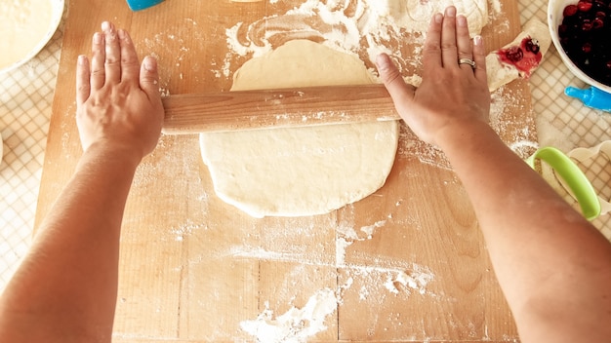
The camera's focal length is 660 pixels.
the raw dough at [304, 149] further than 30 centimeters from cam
yes
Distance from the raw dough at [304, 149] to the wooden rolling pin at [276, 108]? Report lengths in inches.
about 2.7 inches
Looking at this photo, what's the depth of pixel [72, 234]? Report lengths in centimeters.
about 64.6 centimeters
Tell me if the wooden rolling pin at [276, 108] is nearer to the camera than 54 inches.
yes
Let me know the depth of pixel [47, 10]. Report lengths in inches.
about 36.4 inches
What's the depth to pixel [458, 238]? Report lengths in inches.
about 33.3 inches
